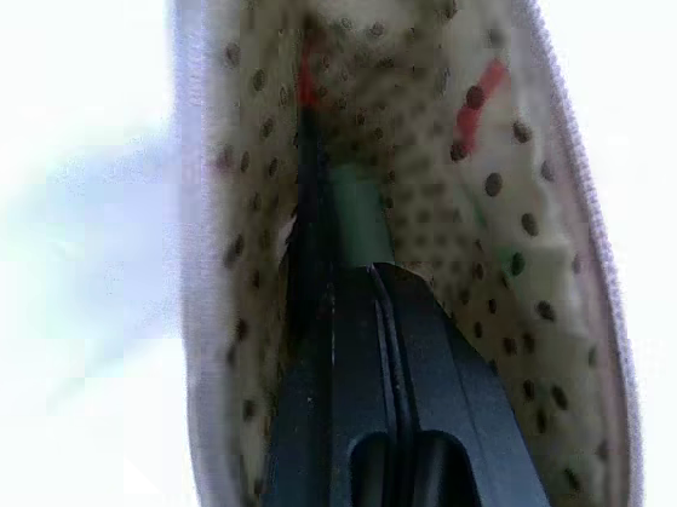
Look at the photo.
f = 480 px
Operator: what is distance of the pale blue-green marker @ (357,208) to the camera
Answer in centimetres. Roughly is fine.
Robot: ~13 centimetres
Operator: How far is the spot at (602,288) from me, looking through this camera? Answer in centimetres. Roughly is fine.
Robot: ~6 centimetres
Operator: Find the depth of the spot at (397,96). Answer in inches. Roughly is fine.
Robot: ~4 inches
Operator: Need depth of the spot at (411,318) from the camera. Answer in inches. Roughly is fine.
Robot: ~3 inches
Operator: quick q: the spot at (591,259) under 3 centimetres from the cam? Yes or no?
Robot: no
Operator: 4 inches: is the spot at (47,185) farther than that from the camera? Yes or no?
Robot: yes
